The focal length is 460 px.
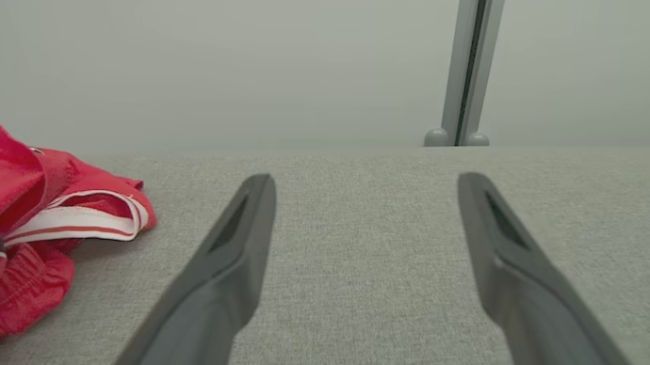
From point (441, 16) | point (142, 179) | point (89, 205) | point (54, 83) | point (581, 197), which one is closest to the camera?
point (89, 205)

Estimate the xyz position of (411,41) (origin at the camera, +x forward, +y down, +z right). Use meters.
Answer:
(0.692, -0.217, 0.133)

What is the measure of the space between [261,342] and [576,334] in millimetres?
206

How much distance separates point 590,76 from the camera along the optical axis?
0.704 meters

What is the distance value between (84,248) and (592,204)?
0.371 m

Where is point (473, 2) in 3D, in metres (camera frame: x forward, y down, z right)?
(0.661, -0.272, 0.223)

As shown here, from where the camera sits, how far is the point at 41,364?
0.795 ft

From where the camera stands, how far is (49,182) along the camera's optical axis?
22.7 centimetres

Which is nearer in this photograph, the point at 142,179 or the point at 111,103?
the point at 142,179

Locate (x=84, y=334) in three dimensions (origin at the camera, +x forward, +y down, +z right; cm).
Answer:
(25.7, 7.9, -12.4)

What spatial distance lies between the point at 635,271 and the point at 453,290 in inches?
4.89

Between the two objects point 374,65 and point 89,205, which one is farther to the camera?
point 374,65

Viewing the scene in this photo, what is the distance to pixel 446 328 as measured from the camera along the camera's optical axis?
0.815 feet

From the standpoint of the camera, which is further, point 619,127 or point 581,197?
point 619,127

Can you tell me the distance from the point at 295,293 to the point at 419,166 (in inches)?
7.43

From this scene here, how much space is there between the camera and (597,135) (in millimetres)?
762

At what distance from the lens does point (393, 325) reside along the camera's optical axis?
9.94 inches

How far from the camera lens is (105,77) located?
2.375ft

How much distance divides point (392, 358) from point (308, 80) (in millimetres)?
554

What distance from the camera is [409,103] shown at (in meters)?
0.748

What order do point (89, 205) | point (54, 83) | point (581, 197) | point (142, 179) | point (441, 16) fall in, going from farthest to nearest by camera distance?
point (54, 83)
point (441, 16)
point (142, 179)
point (581, 197)
point (89, 205)

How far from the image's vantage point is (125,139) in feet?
2.549

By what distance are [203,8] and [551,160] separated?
20.25 inches
